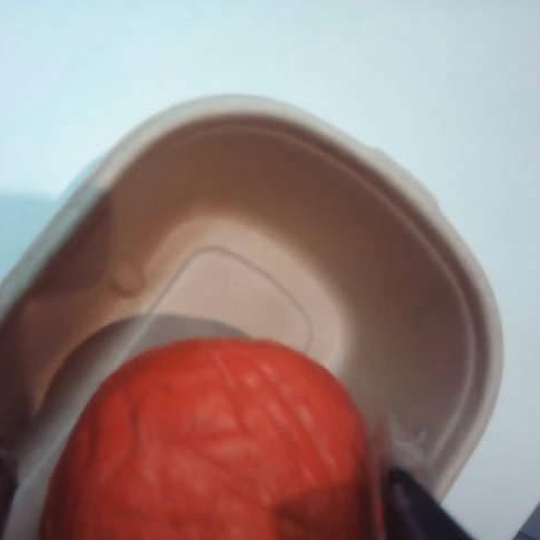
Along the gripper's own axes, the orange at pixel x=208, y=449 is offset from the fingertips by zero centimetres right, one centimetre up and zero centimetres back.
